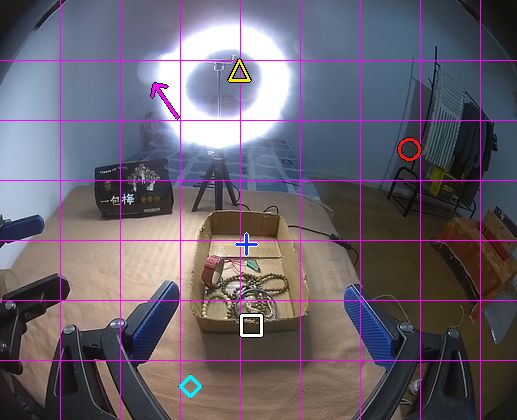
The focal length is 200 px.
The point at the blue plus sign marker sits 18 inches from the camera.
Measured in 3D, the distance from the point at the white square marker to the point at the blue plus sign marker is 9 inches.
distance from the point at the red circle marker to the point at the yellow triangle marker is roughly 85 inches
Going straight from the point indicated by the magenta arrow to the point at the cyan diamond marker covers 63 inches.
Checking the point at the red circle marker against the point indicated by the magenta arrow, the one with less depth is the point indicated by the magenta arrow.
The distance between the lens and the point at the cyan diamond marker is 8 inches.
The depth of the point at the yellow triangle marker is 12 inches.
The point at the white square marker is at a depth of 10 inches.
